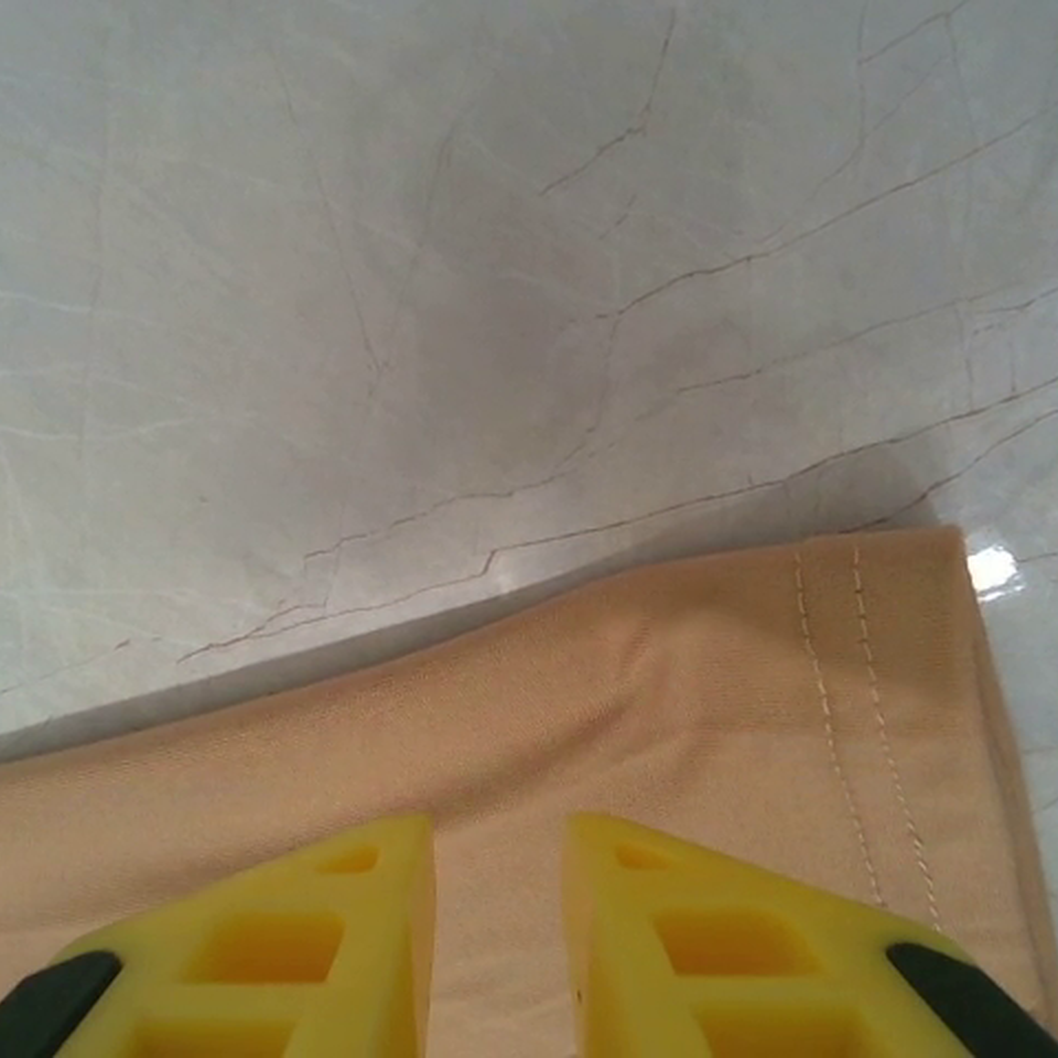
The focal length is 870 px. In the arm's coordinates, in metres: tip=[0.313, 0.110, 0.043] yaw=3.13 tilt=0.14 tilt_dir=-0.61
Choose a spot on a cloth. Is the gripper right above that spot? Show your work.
Cloth: pixel (787, 706)
Where the gripper would land: (519, 702)
Gap right in the image ≈ 0.036 m
Gap up in the image ≈ 0.002 m
Image right, in the arm's axes = (cos(yaw), sin(yaw)) = (cos(3.13), sin(3.13)) = (-1.000, 0.012)
Image up, in the arm's axes = (-sin(yaw), cos(yaw)) = (-0.012, -1.000)
Move = gap right * image right + gap up * image up = 0.036 * (-1.000, 0.012) + 0.002 * (-0.012, -1.000) = (-0.036, -0.002) m
Target = tip + move = (0.313, 0.110) + (-0.036, -0.002) = (0.277, 0.108) m
Distance to move = sqrt((-0.036)^2 + (-0.002)^2) = 0.036 m
Lined up (within 0.02 m)? 0.036 >= 0.02, so no
